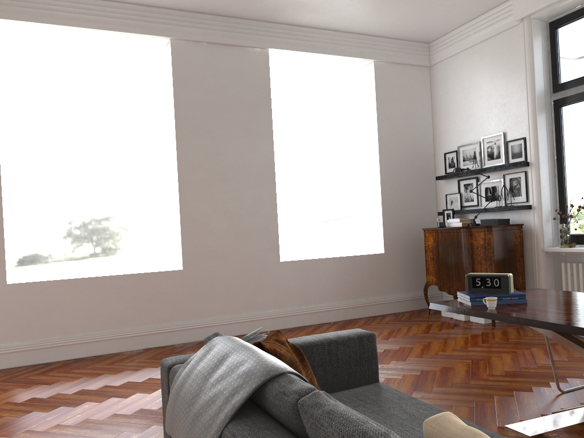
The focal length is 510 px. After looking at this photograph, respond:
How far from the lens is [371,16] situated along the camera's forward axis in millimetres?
6562

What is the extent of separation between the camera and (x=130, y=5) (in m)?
5.84

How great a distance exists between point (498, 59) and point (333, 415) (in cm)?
635

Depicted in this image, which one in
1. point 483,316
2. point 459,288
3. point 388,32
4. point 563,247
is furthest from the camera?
point 388,32

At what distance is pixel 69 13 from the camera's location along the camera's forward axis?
5568mm

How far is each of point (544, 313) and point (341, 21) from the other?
202 inches

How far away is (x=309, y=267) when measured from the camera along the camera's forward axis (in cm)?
679

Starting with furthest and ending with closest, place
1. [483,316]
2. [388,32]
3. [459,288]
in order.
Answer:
[388,32]
[459,288]
[483,316]

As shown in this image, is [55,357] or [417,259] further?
[417,259]

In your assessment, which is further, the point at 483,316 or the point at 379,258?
the point at 379,258

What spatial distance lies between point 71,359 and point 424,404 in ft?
14.2

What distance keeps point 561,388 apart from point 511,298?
1177mm

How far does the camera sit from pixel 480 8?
650 centimetres

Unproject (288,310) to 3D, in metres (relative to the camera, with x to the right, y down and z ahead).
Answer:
(-0.05, 1.05, 6.62)

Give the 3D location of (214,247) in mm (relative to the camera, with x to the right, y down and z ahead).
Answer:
(-954, 212, 6244)

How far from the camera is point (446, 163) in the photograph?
7430mm

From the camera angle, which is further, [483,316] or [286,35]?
[286,35]

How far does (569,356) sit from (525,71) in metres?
3.44

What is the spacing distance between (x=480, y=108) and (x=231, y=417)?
6262mm

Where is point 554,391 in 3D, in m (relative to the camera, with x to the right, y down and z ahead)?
(1.91, 1.18, 3.69)

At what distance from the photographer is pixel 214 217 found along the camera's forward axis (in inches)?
246

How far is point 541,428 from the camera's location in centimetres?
292

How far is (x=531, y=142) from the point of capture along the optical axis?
6.09 meters
